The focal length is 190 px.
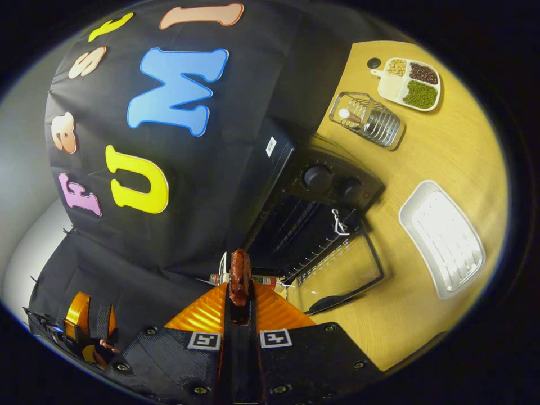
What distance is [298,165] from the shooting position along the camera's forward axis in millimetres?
219

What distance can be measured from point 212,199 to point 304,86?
54.5 cm

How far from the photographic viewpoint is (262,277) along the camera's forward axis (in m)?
0.415

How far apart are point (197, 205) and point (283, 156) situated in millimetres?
539

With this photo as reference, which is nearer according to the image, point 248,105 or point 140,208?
point 248,105

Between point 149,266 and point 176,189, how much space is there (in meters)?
0.644

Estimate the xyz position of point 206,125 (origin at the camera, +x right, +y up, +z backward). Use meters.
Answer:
(-0.184, 0.271, -0.485)

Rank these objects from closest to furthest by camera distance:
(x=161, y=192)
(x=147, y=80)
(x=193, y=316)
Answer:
(x=193, y=316)
(x=147, y=80)
(x=161, y=192)

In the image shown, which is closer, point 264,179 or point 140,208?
point 264,179

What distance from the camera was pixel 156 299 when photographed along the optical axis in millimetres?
774

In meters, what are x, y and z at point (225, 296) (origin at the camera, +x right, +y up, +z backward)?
(-0.026, -0.070, -0.102)

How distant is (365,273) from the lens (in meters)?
0.238

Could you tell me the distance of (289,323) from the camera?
74 millimetres

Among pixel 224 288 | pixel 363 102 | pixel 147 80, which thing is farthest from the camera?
pixel 147 80

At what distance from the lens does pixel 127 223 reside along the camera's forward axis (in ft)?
2.231

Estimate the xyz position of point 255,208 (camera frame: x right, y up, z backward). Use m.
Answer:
(-0.024, -0.011, -0.294)

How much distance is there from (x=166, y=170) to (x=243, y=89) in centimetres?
41.2

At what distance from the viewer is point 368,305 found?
239 millimetres

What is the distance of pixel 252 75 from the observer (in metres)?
0.391

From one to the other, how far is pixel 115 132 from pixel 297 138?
0.636 metres

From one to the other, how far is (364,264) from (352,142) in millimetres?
287

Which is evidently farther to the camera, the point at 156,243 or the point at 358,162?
the point at 156,243

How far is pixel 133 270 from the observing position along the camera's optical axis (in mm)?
744
